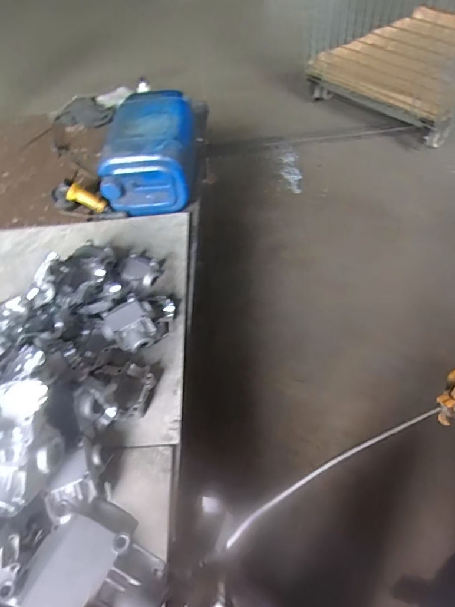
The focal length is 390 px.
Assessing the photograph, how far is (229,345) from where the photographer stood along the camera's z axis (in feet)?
5.20

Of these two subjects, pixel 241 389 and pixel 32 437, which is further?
pixel 241 389

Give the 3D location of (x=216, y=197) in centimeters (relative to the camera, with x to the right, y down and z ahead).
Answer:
(-5.9, -54.3, 199.2)

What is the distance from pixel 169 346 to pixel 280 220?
1126mm

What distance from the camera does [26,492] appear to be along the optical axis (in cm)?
71.8

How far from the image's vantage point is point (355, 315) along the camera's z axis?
1790mm

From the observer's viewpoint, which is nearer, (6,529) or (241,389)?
(6,529)

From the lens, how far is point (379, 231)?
75.46 inches

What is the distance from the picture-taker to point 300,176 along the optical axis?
6.948 feet

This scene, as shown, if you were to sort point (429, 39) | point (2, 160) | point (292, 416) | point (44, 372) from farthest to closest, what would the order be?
point (429, 39), point (2, 160), point (292, 416), point (44, 372)

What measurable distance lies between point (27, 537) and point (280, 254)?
4.565 feet

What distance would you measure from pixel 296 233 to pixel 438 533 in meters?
1.33

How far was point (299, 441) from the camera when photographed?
1.33m

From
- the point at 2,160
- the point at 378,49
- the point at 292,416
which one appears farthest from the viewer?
the point at 378,49

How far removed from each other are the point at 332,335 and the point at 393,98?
143.1 cm

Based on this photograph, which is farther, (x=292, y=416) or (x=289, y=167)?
(x=289, y=167)

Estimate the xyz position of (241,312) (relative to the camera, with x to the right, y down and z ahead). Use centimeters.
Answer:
(6.1, 3.8, 170.4)

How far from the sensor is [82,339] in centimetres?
105.8

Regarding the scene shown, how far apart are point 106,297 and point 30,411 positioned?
1.383 feet

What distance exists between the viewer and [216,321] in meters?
1.65

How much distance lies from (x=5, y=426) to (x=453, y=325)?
1.74m

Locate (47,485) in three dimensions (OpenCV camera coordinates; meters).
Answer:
(-0.350, 0.354, 0.756)

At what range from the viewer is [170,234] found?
134.2 centimetres
